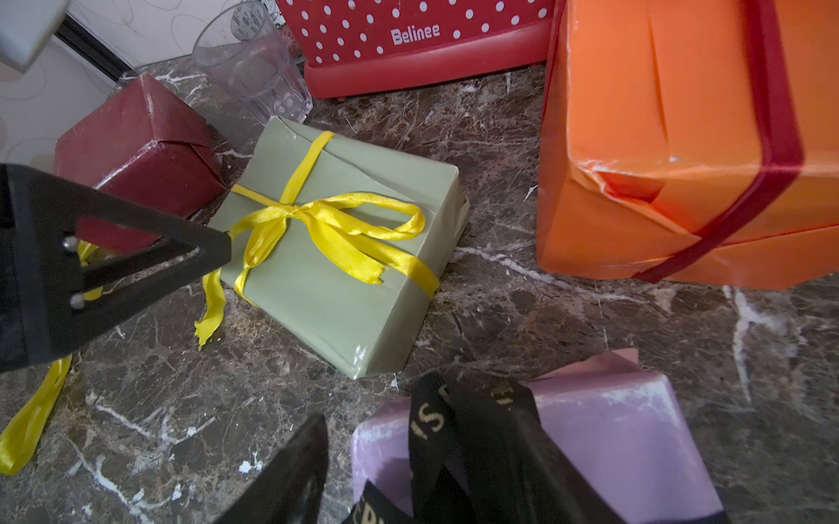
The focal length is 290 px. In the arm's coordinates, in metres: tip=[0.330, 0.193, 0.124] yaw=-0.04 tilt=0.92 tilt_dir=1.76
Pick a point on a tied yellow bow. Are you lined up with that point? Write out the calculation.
Tied yellow bow: at (342, 235)
Spot straight below the gripper: (430, 424)
Error right in the image: about -0.061 m
Error up in the image: about 0.094 m
Image right, in the arm's axes = (cos(yaw), sin(yaw)) = (cos(-0.04), sin(-0.04)) = (0.999, -0.040)
Image up, in the arm's axes = (-sin(yaw), cos(yaw)) = (0.040, 0.999)
Move = error right * image right + error up * image up = -0.061 * (0.999, -0.040) + 0.094 * (0.040, 0.999) = (-0.057, 0.096) m
Goal = tip + move = (0.330, 0.193) + (-0.057, 0.096) = (0.273, 0.289) m
Distance to move = sqrt((-0.057)^2 + 0.096^2) = 0.112 m
Lined up (within 0.02 m)? 0.112 >= 0.02, so no
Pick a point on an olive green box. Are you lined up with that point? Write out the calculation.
Olive green box: at (356, 321)
Spot straight below the gripper: (430, 424)
Error right in the image: about -0.052 m
Error up in the image: about 0.047 m
Image right, in the arm's axes = (cos(yaw), sin(yaw)) = (cos(-0.04), sin(-0.04)) = (0.999, -0.040)
Image up, in the arm's axes = (-sin(yaw), cos(yaw)) = (0.040, 0.999)
Move = error right * image right + error up * image up = -0.052 * (0.999, -0.040) + 0.047 * (0.040, 0.999) = (-0.050, 0.049) m
Goal = tip + move = (0.330, 0.193) + (-0.050, 0.049) = (0.280, 0.242) m
Distance to move = sqrt((-0.050)^2 + 0.049^2) = 0.070 m
Lined up (within 0.02 m)? 0.070 >= 0.02, so no
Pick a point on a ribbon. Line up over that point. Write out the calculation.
Ribbon: at (758, 35)
Spot straight below the gripper: (430, 424)
Error right in the image: about 0.133 m
Error up in the image: about 0.125 m
Image right, in the arm's axes = (cos(yaw), sin(yaw)) = (cos(-0.04), sin(-0.04)) = (0.999, -0.040)
Image up, in the arm's axes = (-sin(yaw), cos(yaw)) = (0.040, 0.999)
Move = error right * image right + error up * image up = 0.133 * (0.999, -0.040) + 0.125 * (0.040, 0.999) = (0.138, 0.120) m
Goal = tip + move = (0.330, 0.193) + (0.138, 0.120) = (0.468, 0.313) m
Distance to move = sqrt(0.138^2 + 0.120^2) = 0.183 m
Lined up to begin with (within 0.02 m)? 0.183 >= 0.02, so no
